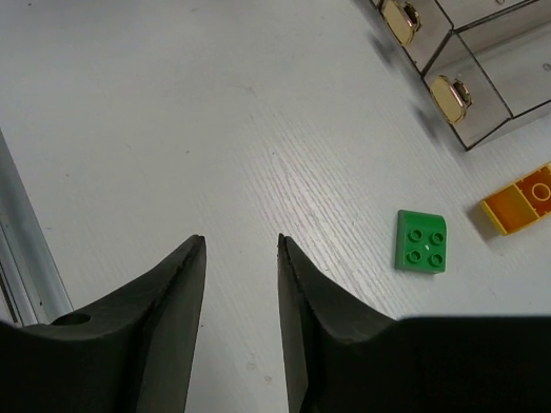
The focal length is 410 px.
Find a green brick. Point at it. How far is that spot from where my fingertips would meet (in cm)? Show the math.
Where the fingertips would meet: at (240, 246), depth ≈ 14.9 cm
Green brick: at (420, 233), depth ≈ 30.6 cm
Forward = object depth - fingertip depth = 30.6 - 14.9 = 15.7 cm
Right of the fingertips ≈ 12.7 cm
Down from the fingertips ≈ 0.8 cm
Distance = sqrt(forward^2 + right^2 + down^2) = sqrt(15.7^2 + 12.7^2 + 0.8^2) = 20.2 cm
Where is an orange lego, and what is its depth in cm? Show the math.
Pixel: (539, 193)
Opposite edges: (518, 180), (540, 219)
Size in pixels = sqrt((540 - 518)^2 + (219 - 180)^2) = 45 px
Real size ≈ 3.1 cm
Depth = focal length * real size / size in pixels = 410 * 3.1 / 45 = 28.2 cm
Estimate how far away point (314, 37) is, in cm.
37.9
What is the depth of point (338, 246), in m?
0.326
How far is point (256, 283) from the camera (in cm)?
31.9
